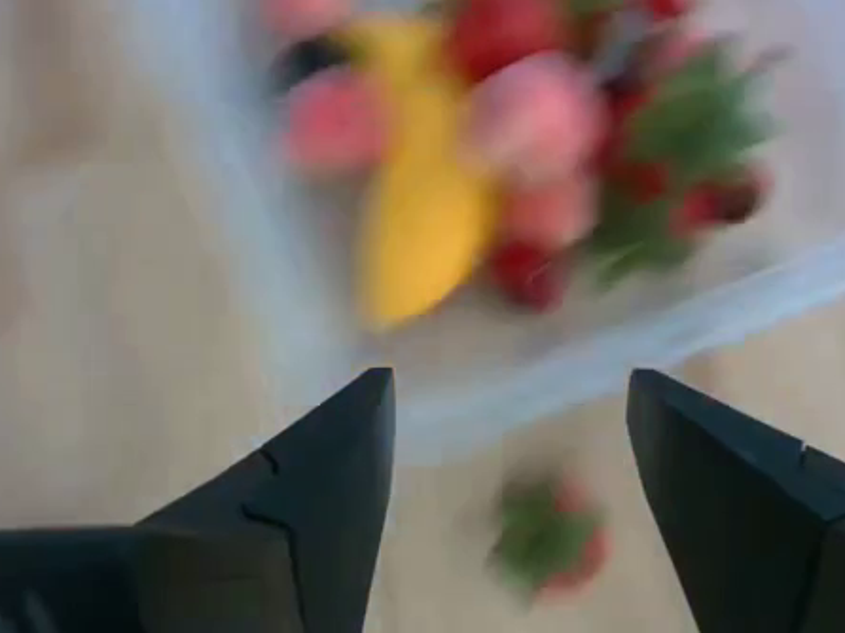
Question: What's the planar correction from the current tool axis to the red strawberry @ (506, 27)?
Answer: left by 0.1 cm and up by 6.4 cm

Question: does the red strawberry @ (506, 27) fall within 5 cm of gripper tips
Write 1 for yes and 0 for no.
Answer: 0

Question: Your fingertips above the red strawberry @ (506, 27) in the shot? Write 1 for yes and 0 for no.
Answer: 0

